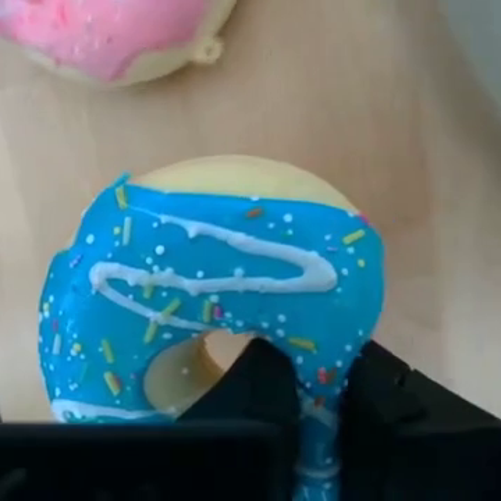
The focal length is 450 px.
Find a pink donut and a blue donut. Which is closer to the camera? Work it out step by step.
Pink donut: pixel (93, 35), depth ~ 11.4 cm
Blue donut: pixel (183, 265), depth ~ 7.8 cm
Depths: 7.8 < 11.4
Answer: blue donut
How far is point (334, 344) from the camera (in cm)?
7.8
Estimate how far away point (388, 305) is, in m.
0.14
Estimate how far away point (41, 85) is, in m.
0.15
